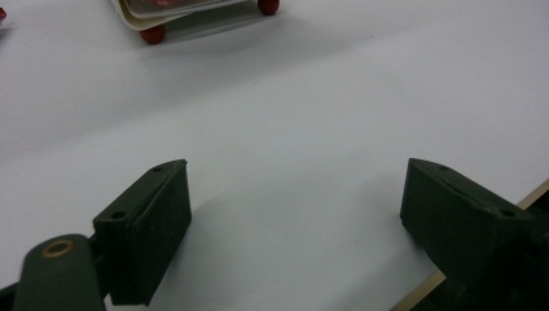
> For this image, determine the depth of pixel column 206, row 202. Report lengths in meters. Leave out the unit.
0.106
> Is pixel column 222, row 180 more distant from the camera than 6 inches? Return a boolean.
false
